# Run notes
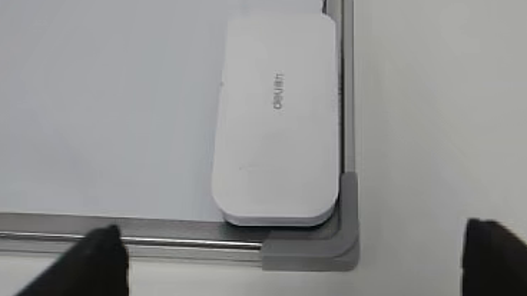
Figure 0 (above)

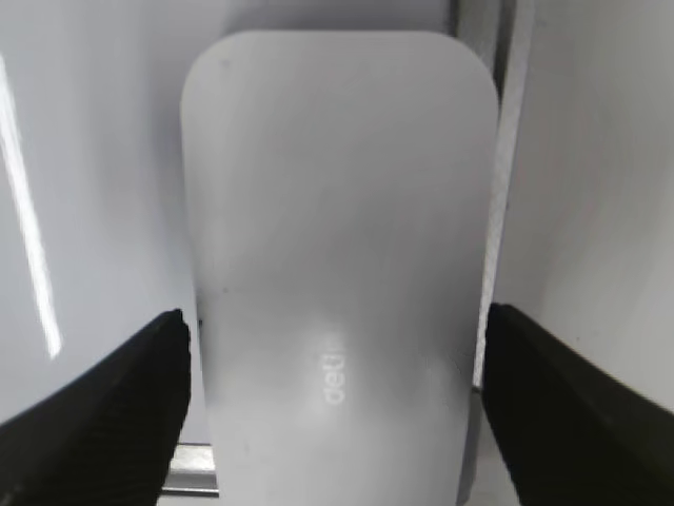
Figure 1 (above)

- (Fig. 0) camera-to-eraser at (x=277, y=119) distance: 14 inches.
